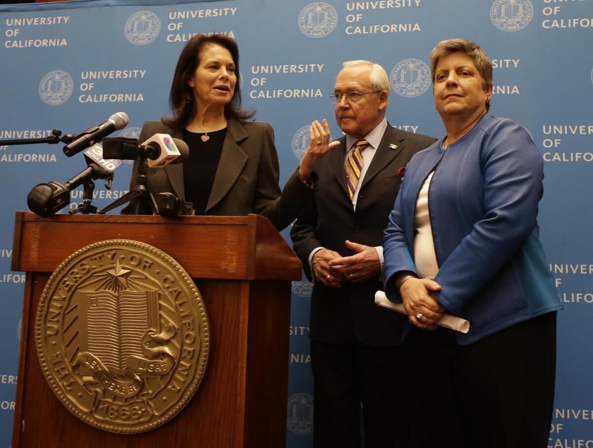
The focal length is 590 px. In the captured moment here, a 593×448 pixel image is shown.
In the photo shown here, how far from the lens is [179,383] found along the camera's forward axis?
4.71ft

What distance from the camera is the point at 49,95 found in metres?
3.25

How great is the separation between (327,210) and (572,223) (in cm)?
117

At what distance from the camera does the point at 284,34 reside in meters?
3.05

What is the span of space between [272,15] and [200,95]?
967 mm

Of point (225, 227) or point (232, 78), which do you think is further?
point (232, 78)

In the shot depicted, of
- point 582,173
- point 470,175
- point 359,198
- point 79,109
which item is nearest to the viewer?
point 470,175

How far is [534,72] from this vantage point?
9.07 feet

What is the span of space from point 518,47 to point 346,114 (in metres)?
1.04

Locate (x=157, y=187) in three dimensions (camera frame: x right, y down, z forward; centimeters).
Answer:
(-49, -13, 209)

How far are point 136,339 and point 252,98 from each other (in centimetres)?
184

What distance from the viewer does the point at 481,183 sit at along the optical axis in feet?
5.66

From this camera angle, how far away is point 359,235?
2229mm

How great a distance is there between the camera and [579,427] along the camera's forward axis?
8.43 feet

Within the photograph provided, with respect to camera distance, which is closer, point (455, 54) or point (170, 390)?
point (170, 390)

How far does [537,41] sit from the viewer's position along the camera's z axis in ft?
9.09

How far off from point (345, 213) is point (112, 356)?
1.08 metres

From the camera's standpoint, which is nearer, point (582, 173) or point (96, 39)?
point (582, 173)

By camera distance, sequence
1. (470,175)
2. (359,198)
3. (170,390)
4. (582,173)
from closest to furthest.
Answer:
(170,390)
(470,175)
(359,198)
(582,173)

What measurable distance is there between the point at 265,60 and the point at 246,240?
185cm

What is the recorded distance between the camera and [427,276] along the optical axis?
70.8 inches

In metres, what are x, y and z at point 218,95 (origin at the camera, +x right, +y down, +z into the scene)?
(-0.30, -0.50, 2.29)

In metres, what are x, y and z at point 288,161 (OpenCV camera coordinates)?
(-0.04, -0.31, 2.98)
